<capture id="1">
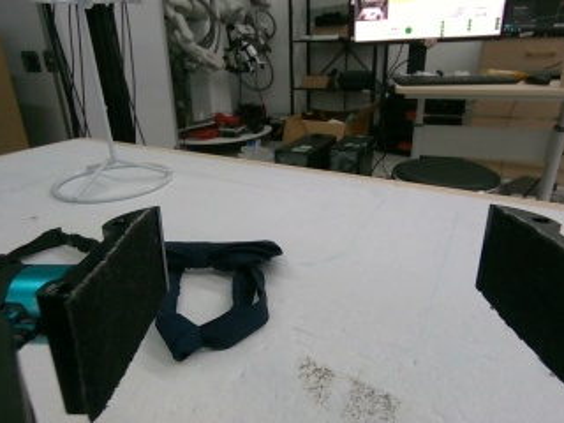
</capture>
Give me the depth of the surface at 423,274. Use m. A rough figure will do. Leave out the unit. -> 0.3
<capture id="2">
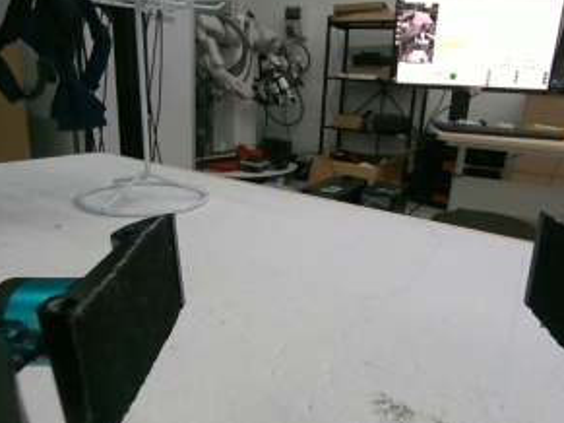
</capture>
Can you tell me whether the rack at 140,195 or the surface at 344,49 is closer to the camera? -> rack at 140,195
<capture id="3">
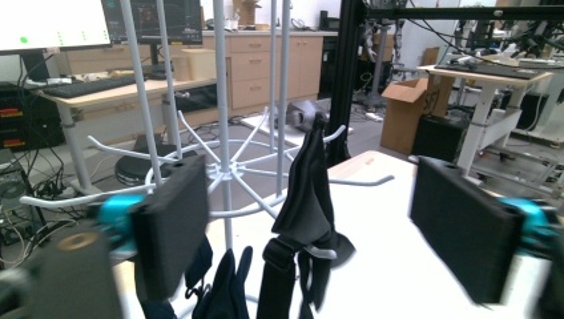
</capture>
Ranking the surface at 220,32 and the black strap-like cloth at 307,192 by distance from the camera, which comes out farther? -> surface at 220,32
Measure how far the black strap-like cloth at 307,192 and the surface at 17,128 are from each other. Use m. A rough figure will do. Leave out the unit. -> 2.7
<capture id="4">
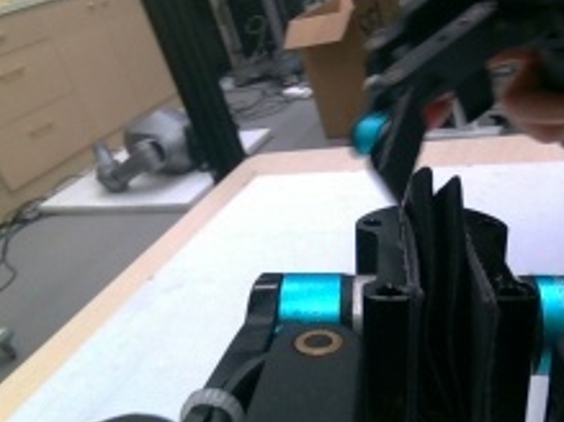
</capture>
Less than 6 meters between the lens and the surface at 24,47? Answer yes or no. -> Yes
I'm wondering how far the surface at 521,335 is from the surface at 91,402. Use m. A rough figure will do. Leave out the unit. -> 0.4
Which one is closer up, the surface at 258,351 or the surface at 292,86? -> surface at 258,351
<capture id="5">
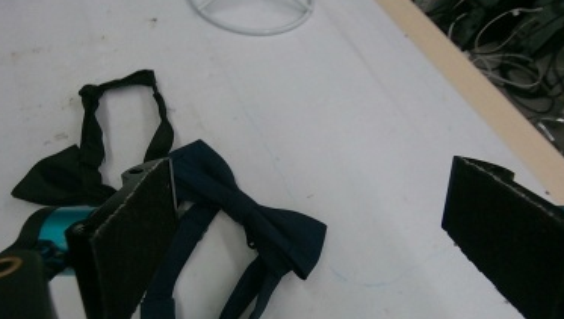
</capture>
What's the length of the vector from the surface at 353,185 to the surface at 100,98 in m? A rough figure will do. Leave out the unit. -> 0.2
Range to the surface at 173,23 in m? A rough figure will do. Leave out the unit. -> 0.3
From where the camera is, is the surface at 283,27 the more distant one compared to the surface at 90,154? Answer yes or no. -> Yes
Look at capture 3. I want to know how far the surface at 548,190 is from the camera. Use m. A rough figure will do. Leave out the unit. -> 1.8
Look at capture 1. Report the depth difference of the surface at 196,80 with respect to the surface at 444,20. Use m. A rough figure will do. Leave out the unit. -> 1.5
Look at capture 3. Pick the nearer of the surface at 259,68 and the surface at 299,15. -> surface at 259,68
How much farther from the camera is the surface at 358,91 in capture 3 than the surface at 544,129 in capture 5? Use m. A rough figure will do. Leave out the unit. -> 2.4
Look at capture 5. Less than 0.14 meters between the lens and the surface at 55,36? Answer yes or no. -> No
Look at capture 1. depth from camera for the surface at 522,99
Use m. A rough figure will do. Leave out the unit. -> 1.2
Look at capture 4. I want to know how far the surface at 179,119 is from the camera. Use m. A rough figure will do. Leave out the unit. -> 2.5
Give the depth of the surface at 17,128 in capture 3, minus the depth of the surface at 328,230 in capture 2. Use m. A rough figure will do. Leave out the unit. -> 1.6
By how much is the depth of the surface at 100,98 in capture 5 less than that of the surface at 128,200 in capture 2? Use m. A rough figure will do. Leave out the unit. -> 0.2
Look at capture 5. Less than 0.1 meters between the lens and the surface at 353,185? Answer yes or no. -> No
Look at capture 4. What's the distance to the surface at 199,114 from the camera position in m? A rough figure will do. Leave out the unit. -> 1.4
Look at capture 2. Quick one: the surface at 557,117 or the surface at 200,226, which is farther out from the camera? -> surface at 557,117
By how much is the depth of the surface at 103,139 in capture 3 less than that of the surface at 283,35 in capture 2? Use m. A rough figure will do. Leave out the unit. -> 1.8
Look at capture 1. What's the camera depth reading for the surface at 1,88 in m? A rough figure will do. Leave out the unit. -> 1.8
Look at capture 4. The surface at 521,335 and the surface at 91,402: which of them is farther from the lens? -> surface at 91,402
